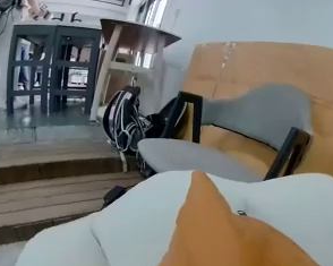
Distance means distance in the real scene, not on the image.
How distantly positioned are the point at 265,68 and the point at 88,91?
1.528 m

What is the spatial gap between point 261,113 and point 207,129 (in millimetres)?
444

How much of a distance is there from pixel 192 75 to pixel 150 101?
58.1 cm

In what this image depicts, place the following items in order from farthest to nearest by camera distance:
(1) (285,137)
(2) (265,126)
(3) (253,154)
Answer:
(3) (253,154) → (2) (265,126) → (1) (285,137)

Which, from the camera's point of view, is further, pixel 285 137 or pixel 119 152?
pixel 119 152

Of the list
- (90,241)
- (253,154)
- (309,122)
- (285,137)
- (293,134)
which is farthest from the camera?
(253,154)

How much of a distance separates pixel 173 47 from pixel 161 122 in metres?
1.040

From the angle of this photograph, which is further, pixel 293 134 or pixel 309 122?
pixel 309 122

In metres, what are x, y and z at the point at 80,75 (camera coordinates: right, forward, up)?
(-1.045, 2.192, 0.728)

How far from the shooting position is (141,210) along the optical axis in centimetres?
22.5

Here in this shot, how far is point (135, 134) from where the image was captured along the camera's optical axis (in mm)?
1039

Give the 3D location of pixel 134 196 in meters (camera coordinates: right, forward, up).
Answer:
(-0.052, 0.252, -0.092)

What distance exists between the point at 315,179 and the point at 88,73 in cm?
185.6

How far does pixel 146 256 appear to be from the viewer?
0.174 m

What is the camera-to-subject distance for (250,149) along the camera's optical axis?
77.1cm

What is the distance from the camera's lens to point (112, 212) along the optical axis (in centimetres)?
24.3

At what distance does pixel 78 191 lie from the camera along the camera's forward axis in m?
0.859

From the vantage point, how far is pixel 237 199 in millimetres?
228

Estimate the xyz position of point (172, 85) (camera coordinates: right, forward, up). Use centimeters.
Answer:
(4.3, 150.0, 39.5)

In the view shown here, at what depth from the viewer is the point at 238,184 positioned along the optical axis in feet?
0.833

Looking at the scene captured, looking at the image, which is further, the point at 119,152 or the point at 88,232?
the point at 119,152

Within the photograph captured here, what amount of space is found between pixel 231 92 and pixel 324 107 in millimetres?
511

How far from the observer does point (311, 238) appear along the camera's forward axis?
152 mm
